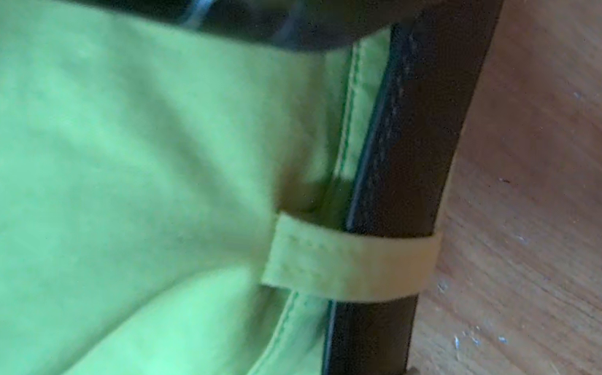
The depth of the spot at column 24, row 330 is 11 centimetres.
The depth of the spot at column 459, row 373 is 18 centimetres.
The depth of the spot at column 109, row 74 is 9 centimetres.
The depth of the spot at column 591, row 9 is 18 centimetres.
The depth of the spot at column 112, row 79 is 9 centimetres.
The depth of the spot at column 476, row 303 is 18 centimetres.
A string stretched from the spot at column 109, row 74 to the spot at column 476, row 303 would measure 15 centimetres.
The z-distance from the camera to the spot at column 9, row 104 is 9 centimetres.
